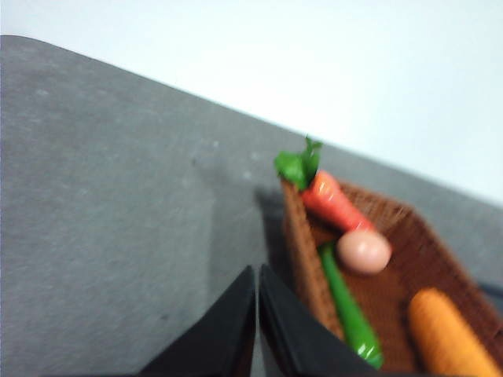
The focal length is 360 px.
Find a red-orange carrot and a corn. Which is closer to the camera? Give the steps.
Red-orange carrot: pixel (334, 200), depth ≈ 39.7 cm
Corn: pixel (448, 334), depth ≈ 29.8 cm
Compare the depths: 29.8 < 39.7
Closer: corn
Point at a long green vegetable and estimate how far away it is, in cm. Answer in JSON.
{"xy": [350, 310], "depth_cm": 28.0}
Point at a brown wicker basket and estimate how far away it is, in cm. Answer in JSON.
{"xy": [297, 243], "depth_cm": 30.7}
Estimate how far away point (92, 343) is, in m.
0.226
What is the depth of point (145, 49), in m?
0.698
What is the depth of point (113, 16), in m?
0.665
